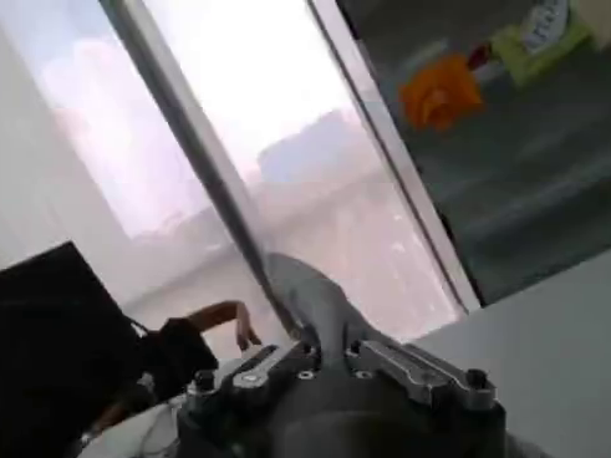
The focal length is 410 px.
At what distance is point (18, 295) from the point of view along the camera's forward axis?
71.5 centimetres

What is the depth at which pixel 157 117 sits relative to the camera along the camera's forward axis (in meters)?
1.747

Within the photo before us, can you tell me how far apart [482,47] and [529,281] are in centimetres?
81.9

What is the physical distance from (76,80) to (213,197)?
0.765 metres

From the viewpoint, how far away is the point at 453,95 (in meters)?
1.029

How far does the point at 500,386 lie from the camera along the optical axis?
0.450 metres

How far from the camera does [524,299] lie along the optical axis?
57.8 cm

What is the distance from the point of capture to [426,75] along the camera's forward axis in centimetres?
104.1

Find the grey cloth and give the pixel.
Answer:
(307, 290)

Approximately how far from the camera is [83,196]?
1845 mm

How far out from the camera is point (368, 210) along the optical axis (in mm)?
1682

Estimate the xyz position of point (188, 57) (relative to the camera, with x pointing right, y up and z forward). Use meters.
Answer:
(-0.477, 0.696, 1.670)

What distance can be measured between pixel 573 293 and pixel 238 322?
110.0cm

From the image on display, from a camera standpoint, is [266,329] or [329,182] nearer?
[329,182]

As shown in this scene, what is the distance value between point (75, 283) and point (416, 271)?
4.257 feet

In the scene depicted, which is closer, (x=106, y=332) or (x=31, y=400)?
(x=31, y=400)

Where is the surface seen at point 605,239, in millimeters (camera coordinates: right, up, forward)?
(1033, -37, 1411)

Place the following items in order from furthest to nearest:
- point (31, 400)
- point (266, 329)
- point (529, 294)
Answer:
point (266, 329)
point (31, 400)
point (529, 294)
